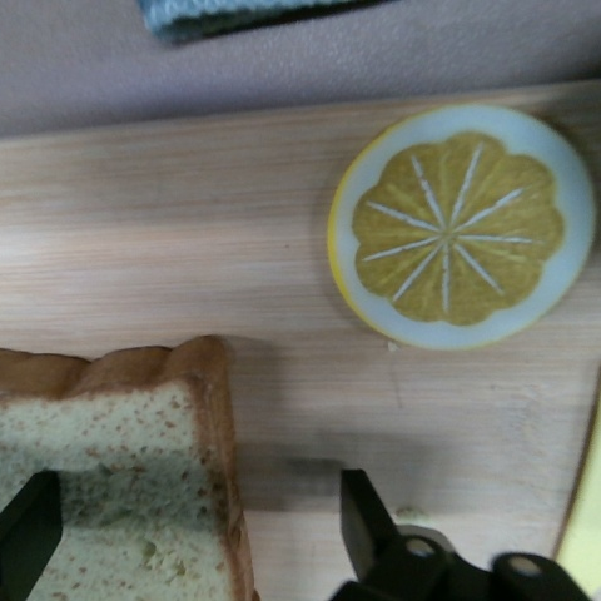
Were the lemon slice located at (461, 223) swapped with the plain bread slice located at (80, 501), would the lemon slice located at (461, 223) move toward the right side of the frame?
no

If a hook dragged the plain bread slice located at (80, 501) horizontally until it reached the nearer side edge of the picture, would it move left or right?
left

